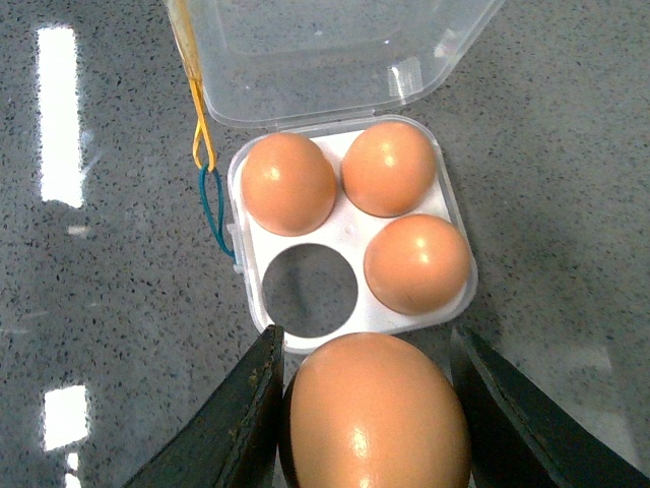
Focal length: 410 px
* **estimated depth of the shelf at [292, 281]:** no shelf visible
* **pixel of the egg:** [375, 416]
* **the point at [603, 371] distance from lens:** 208 millimetres
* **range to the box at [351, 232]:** 183 millimetres
